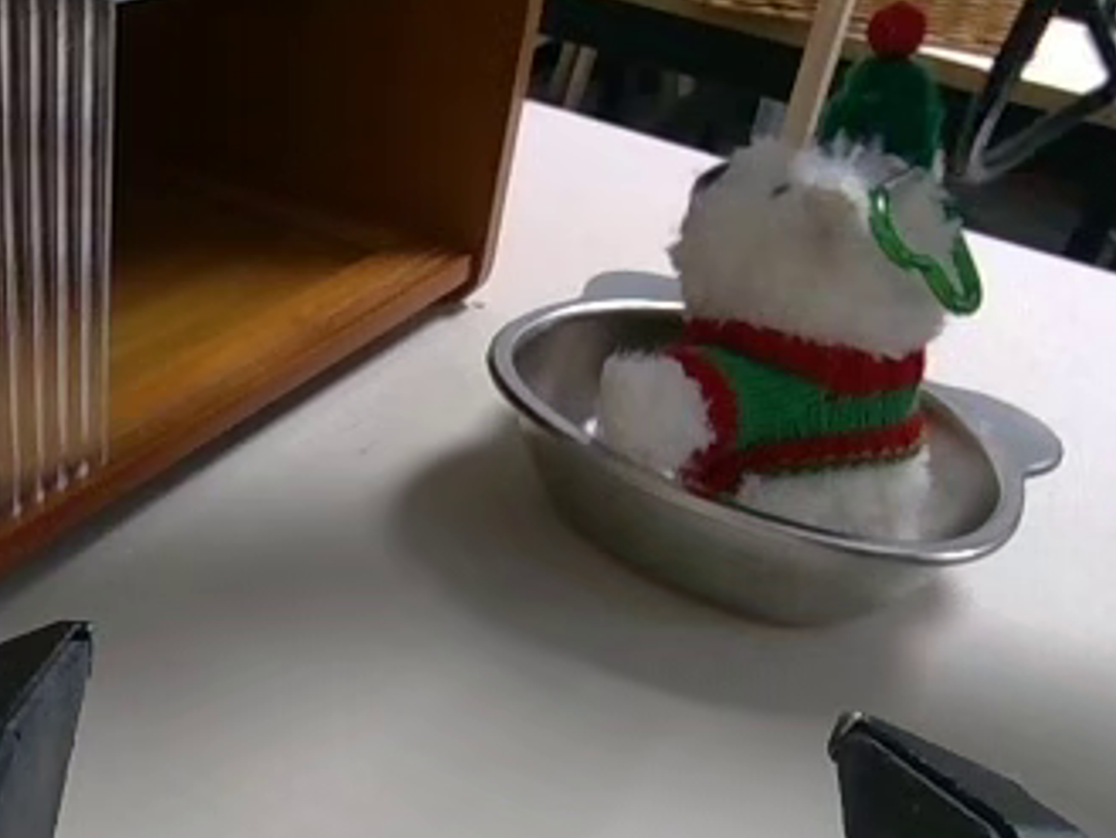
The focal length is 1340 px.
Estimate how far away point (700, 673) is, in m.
0.34
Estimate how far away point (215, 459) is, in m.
0.39
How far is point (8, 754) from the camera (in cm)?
8.4
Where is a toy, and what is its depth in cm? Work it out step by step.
Pixel: (825, 266)
Opposite edges: (683, 228), (978, 291)
Size in the image = √((978 − 683)² + (291 − 228)²) = 302 px
Actual size ≈ 7.7 cm
Depth = focal length × actual size / size in the image = 1340 × 7.7 / 302 = 34.2 cm
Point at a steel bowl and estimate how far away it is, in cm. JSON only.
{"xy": [758, 564], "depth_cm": 33.9}
